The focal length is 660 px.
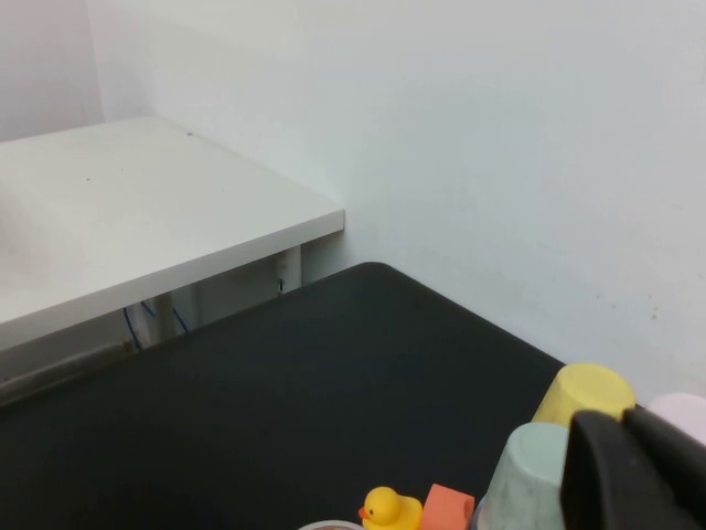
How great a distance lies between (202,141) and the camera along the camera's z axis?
1180 mm

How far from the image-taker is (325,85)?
0.888 meters

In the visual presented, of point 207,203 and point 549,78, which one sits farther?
point 207,203

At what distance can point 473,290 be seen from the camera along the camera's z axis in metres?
0.792

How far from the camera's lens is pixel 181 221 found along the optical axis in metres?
0.902

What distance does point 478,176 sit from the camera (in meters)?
0.731

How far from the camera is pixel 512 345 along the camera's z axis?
0.733 meters

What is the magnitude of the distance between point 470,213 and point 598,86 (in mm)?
207

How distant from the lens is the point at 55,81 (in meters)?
1.394

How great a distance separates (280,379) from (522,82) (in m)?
0.380

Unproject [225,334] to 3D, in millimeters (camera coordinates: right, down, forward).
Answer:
(-134, 69, 752)

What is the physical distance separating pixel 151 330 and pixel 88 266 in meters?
0.660

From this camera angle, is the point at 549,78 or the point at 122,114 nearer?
the point at 549,78

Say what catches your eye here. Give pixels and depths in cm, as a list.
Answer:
- white side table (134, 211): 92.9 cm

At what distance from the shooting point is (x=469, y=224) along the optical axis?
0.765 metres

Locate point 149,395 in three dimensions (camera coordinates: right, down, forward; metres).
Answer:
(-0.193, 0.121, 0.662)

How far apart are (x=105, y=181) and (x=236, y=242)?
0.990 feet
